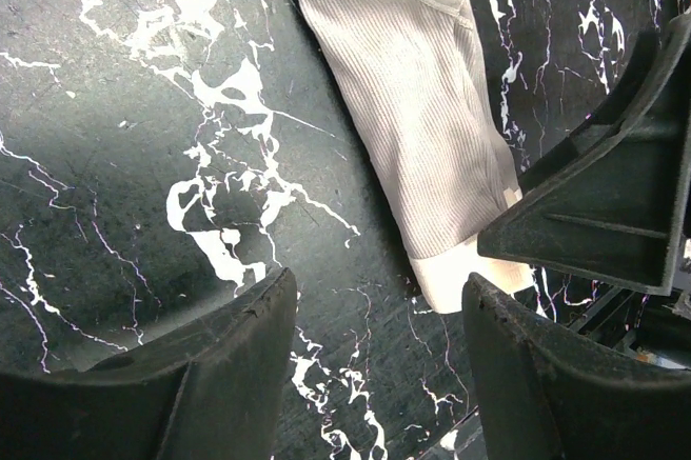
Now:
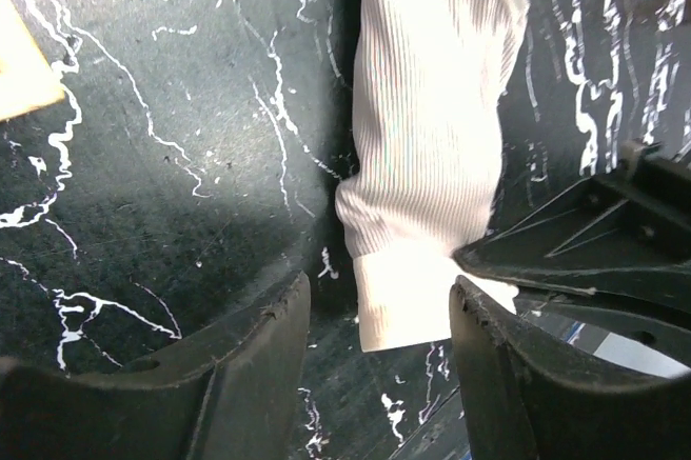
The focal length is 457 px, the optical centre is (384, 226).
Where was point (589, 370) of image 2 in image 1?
on the gripper
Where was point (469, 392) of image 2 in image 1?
on the gripper
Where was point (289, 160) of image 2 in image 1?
[51, 341]
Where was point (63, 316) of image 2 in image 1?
out of view
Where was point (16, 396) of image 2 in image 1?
on the gripper
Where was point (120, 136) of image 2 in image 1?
out of view
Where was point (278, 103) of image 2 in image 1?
[31, 290]
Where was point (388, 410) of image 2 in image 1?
out of view
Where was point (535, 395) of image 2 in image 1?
on the gripper
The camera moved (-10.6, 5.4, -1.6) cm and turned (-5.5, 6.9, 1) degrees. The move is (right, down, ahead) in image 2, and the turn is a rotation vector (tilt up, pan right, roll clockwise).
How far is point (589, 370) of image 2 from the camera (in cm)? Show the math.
In image 1: it moves with the camera, so can't triangulate
Depth ≈ 7.1 cm
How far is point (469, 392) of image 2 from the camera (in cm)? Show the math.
In image 1: it moves with the camera, so can't triangulate
Depth ≈ 11.4 cm
